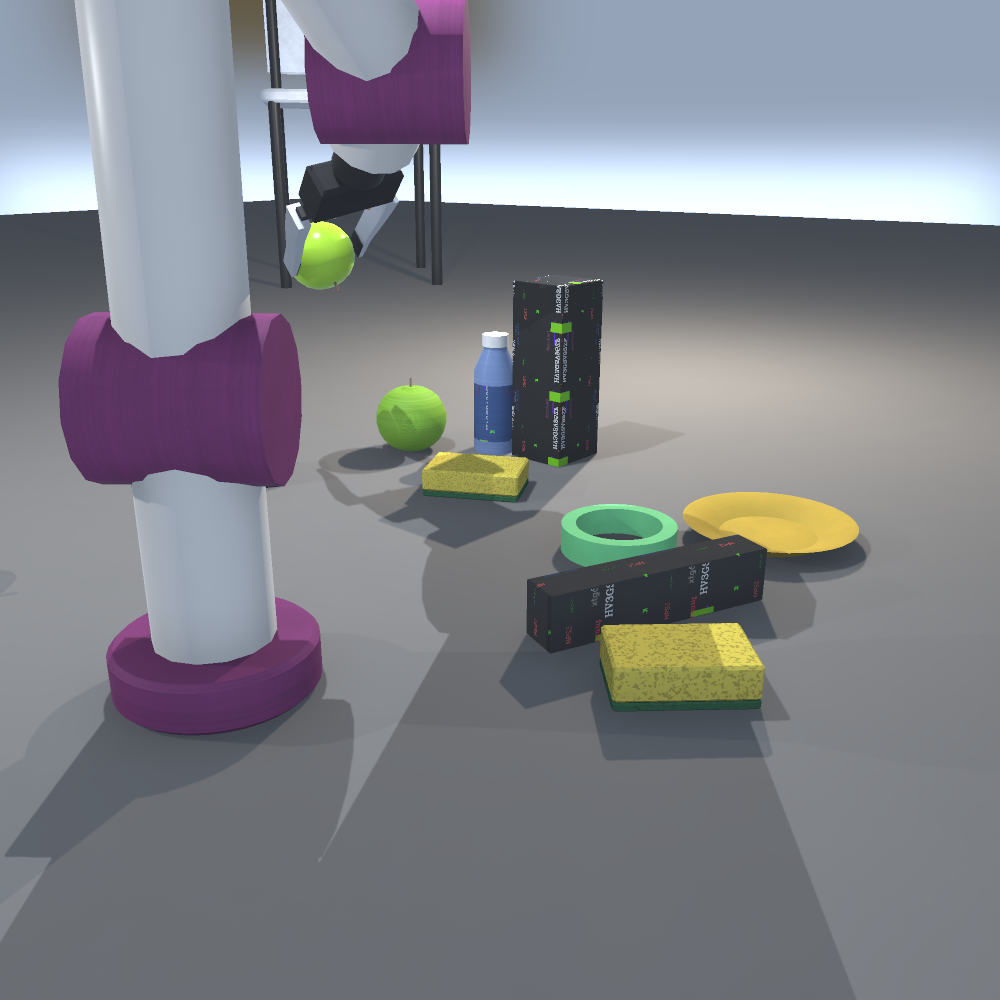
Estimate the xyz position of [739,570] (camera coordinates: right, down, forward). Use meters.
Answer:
(0.183, 0.054, 0.750)

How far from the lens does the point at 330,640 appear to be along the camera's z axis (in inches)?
27.83

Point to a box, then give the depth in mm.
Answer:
(556, 368), 1055 mm

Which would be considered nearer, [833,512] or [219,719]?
[219,719]

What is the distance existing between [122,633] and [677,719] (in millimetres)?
362

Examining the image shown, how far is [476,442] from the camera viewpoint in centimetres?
114.2

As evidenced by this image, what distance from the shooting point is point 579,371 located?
42.41 inches

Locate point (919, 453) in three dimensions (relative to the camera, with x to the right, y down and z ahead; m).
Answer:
(0.489, -0.054, 1.145)

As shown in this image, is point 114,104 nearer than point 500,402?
Yes

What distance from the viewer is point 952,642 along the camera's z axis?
0.707m

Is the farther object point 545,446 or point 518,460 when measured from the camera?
point 545,446

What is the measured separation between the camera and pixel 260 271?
9.103 feet

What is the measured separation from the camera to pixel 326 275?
0.951m

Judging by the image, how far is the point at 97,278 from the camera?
2.617 meters

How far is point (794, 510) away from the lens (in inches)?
36.76

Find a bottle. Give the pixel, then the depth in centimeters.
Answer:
(493, 396), 111.0 centimeters

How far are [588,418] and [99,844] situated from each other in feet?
2.403

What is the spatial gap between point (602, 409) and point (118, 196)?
88.1 cm

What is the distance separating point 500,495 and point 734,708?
1.360 feet
